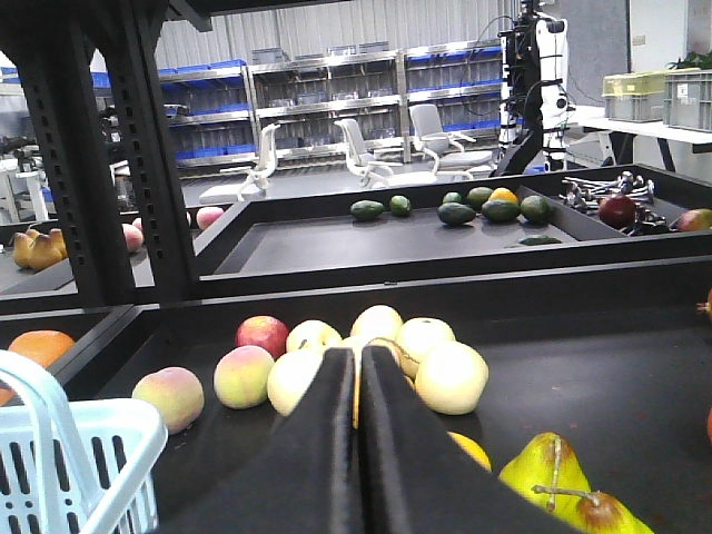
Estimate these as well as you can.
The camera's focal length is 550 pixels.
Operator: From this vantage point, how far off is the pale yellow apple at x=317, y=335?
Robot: 717mm.
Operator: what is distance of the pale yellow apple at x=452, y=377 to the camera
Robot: 596mm.
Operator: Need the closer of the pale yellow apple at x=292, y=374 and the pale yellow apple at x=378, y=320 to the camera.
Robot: The pale yellow apple at x=292, y=374.
